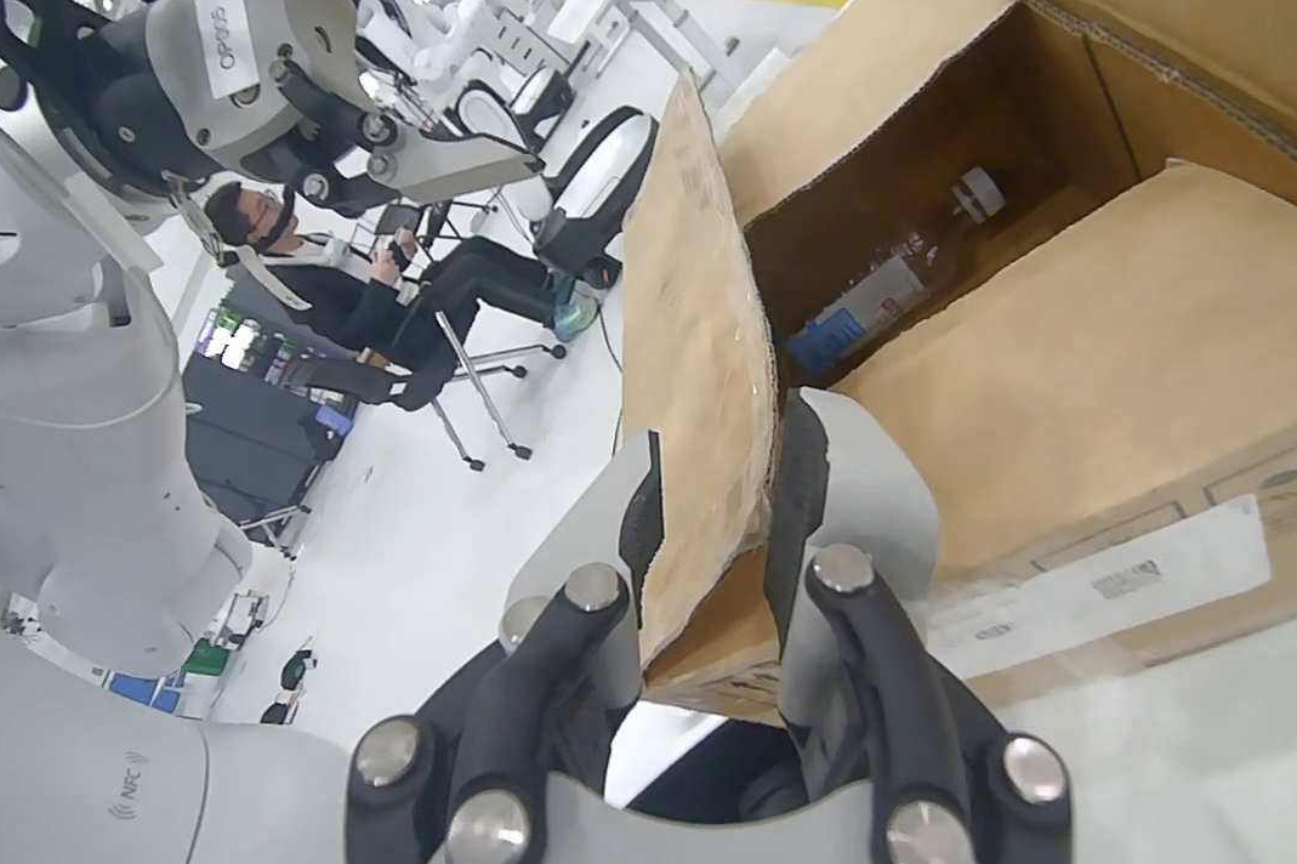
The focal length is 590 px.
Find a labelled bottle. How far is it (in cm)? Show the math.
Pixel: (923, 262)
Edge pixels: (802, 367), (1000, 192)
Size in pixels = sqrt((1000 - 802)**2 + (367 - 192)**2) = 264 px
Actual size ~ 15.8 cm
Distance from the camera = focal length * actual size / size in pixels = 590 * 15.8 / 264 = 35.3 cm
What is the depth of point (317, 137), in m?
0.194
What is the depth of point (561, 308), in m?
2.434
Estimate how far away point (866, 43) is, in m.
0.266
